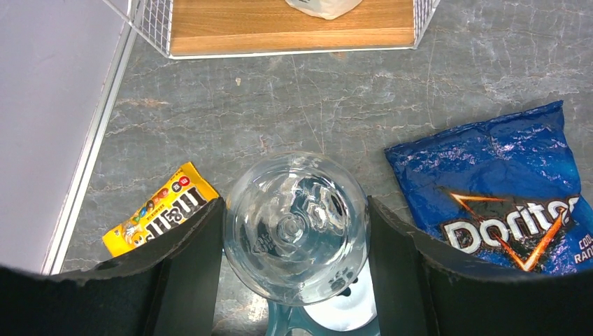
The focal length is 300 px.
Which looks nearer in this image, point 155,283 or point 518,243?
point 155,283

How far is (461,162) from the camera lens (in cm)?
30.8

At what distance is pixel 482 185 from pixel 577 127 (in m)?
0.135

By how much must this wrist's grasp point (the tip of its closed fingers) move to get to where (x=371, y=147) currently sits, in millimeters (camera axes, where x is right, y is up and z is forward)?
(82, 43, 194)

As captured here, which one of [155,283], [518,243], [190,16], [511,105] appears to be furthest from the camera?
[190,16]

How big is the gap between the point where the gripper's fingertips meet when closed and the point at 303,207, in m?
0.013

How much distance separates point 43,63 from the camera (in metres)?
0.349

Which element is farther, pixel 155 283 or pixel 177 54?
pixel 177 54

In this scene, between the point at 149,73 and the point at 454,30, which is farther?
the point at 149,73

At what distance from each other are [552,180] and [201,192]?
0.363 meters

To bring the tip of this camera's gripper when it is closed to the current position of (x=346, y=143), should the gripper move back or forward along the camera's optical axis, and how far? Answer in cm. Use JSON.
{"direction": "forward", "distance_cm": 19.7}

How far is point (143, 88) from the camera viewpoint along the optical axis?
38.0 centimetres

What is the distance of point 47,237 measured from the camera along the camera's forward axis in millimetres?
390

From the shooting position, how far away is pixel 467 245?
286 mm

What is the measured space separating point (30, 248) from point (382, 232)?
467 mm

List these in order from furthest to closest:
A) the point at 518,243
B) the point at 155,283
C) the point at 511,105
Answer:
the point at 511,105, the point at 518,243, the point at 155,283

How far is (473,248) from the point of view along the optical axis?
0.935 ft

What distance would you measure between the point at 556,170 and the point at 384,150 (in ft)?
0.546

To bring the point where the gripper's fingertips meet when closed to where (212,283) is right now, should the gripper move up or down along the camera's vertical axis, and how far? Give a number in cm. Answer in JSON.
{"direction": "down", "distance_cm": 2.4}

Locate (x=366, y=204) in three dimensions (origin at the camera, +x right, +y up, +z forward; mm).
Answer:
(30, -16, 139)

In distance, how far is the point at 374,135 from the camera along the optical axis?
344 millimetres

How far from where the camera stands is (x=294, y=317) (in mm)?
300

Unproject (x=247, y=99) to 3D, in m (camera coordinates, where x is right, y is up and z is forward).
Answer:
(-0.064, 0.084, 0.364)

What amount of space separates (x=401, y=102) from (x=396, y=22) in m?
0.092

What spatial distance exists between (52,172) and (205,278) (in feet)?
1.315

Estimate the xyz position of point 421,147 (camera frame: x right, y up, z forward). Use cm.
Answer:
(12.7, 2.3, 32.0)

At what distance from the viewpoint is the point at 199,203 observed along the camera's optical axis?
34.0 centimetres
